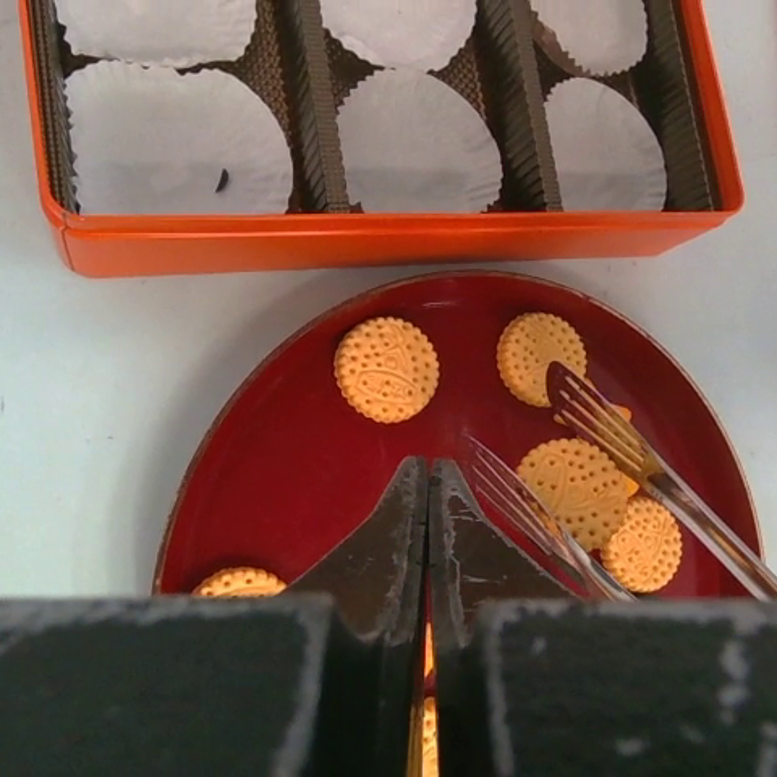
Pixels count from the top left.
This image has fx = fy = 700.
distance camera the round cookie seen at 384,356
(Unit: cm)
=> 31.5 cm
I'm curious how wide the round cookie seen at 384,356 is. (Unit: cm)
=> 4.8 cm
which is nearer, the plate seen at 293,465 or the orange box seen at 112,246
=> the orange box
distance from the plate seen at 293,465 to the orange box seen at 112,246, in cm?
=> 11.3 cm
